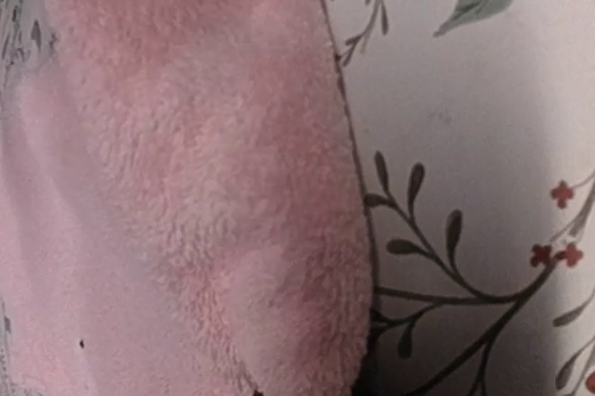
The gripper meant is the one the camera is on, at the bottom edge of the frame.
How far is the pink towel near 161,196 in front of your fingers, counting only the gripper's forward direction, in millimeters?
~7 millimeters
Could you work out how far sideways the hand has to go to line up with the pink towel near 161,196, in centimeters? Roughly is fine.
left 3 centimeters
